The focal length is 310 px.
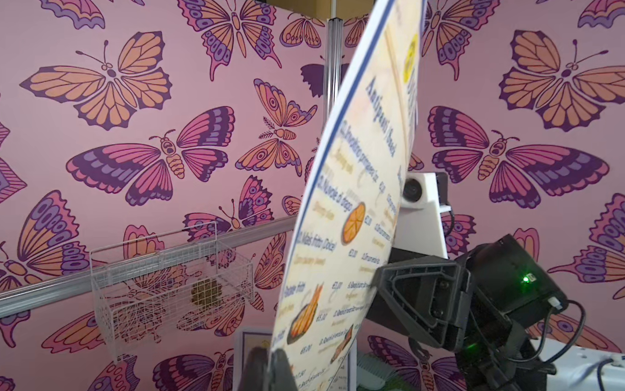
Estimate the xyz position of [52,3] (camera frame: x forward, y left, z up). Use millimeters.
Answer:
(456, 436, 301)

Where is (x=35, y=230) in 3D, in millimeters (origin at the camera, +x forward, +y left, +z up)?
(476, 483, -58)

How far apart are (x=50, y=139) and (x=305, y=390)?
0.619 meters

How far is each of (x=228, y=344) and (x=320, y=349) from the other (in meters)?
0.767

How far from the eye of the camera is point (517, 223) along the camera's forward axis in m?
0.704

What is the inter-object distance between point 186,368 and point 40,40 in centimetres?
70.5

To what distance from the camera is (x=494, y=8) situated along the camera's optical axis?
678 millimetres

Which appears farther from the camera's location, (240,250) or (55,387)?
(240,250)

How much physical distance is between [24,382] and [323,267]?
71.2cm

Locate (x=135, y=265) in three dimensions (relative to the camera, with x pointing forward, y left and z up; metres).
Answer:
(0.570, 0.352, -0.130)

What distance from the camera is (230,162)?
2.432 feet

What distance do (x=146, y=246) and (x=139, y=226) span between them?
4.5 cm

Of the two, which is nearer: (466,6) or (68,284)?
(68,284)

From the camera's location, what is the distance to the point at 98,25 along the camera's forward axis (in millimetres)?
507

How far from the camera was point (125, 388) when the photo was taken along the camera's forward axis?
2.042ft

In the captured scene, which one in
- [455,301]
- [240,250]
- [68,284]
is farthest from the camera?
[240,250]

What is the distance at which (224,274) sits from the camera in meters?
0.763

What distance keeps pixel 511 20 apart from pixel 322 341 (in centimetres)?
75.5

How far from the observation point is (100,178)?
53.8cm

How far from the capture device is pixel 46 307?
501 millimetres

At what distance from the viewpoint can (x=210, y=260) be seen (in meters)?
0.729

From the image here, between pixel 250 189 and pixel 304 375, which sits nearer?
pixel 304 375

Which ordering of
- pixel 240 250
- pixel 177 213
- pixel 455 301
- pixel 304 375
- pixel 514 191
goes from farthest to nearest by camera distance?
1. pixel 240 250
2. pixel 514 191
3. pixel 177 213
4. pixel 455 301
5. pixel 304 375
